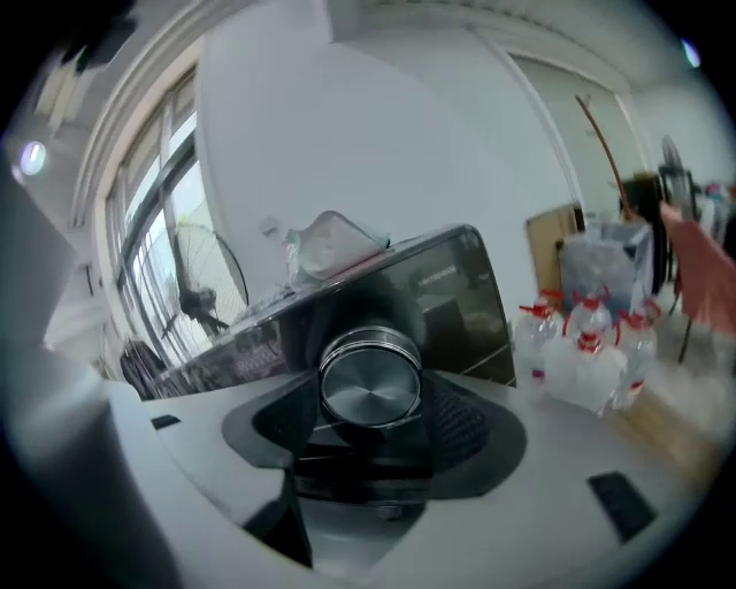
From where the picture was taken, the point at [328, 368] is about nine centimetres away.
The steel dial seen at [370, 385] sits nine centimetres from the camera.
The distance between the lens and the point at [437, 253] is ten centimetres.
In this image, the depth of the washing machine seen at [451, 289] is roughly eleven centimetres.
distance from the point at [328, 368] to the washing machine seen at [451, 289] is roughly nine centimetres
